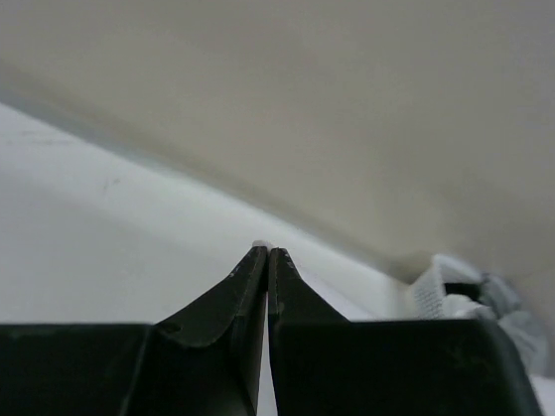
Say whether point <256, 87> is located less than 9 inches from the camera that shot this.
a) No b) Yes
a)
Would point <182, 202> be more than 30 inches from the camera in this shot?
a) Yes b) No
b)
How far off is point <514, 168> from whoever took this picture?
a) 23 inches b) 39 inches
a)
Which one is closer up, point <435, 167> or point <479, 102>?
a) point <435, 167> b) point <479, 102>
b)
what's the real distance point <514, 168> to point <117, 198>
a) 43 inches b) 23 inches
b)
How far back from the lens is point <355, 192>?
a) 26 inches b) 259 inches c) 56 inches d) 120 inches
a)
